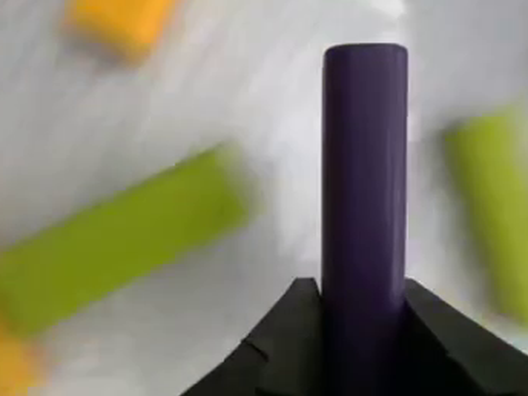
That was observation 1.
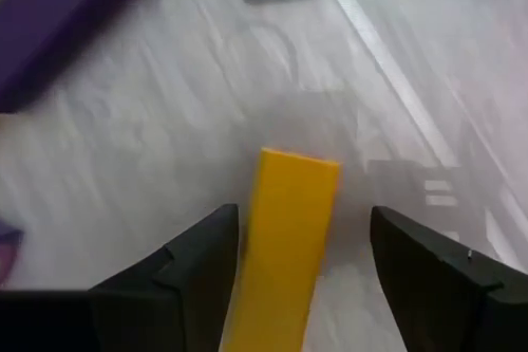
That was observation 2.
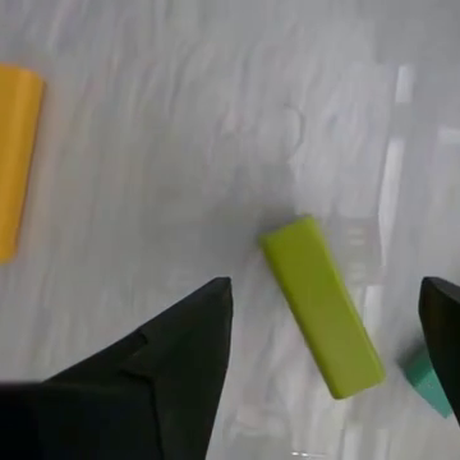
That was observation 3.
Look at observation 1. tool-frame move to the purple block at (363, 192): right by 0 centimeters, then up by 3 centimeters, then back by 1 centimeter
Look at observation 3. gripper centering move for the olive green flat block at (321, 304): right by 1 centimeter, then down by 3 centimeters
